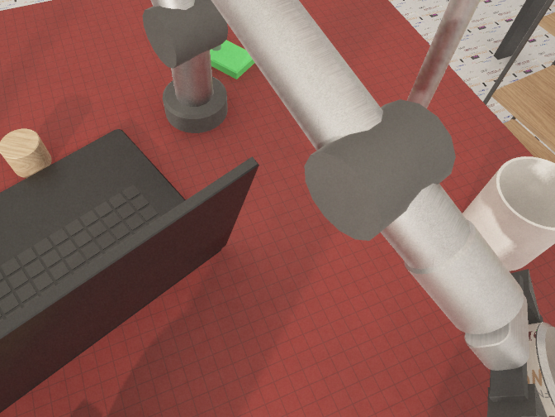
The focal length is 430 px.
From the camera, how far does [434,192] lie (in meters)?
0.282

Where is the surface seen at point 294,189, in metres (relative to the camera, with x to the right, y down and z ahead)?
(0.021, -0.024, 0.549)

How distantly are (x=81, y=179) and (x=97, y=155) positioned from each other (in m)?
0.039

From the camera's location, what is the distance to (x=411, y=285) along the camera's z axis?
0.492 meters

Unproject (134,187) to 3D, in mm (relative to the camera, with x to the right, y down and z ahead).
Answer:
(-175, -26, 521)

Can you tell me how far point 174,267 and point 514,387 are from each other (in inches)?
11.06

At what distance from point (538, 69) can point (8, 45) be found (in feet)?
6.879

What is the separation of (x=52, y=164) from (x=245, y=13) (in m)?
0.359

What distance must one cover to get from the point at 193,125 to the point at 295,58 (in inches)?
12.20

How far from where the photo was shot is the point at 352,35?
718 mm

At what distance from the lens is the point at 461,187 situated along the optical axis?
0.567 m

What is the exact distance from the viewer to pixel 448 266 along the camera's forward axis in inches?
11.39

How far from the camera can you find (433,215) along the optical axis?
0.920ft

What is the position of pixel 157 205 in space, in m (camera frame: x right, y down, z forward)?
(-0.144, -0.003, 0.510)

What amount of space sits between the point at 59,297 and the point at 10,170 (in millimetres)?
377

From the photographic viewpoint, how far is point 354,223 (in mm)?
283

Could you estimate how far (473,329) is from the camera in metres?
0.314

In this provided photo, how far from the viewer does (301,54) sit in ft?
0.936
